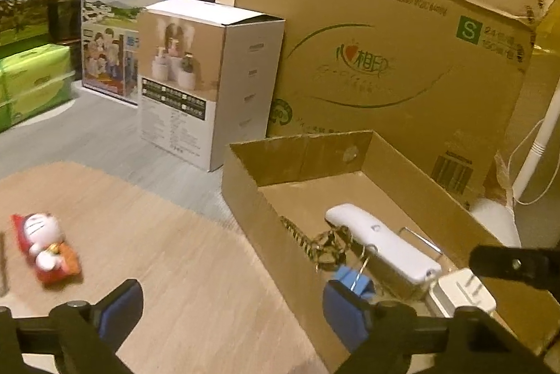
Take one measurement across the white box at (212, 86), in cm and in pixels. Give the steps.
Real span: about 17.6 cm
Edges: (139, 74), (271, 97)
Span in the image = sqrt((271 - 139)^2 + (97 - 74)^2) = 134 px
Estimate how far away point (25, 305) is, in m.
0.26
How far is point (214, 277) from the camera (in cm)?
31.7
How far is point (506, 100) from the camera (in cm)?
34.1
